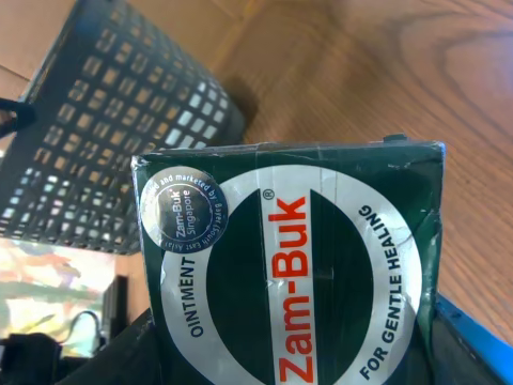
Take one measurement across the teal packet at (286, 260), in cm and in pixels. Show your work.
True span ≈ 5.9 cm
Edges: (144, 262), (438, 259)
Span in the image = √((438 − 144)² + (262 − 259)²) = 294 px
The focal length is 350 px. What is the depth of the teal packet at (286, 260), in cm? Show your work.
Depth = focal length × true span / span in the image = 350 × 5.9 / 294 = 7.0 cm
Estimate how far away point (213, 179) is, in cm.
6.7
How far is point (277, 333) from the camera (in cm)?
7.1
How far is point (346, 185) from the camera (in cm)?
6.6
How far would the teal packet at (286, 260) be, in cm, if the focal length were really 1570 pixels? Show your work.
Depth = focal length × true span / span in the image = 1570 × 5.9 / 294 = 31.5 cm
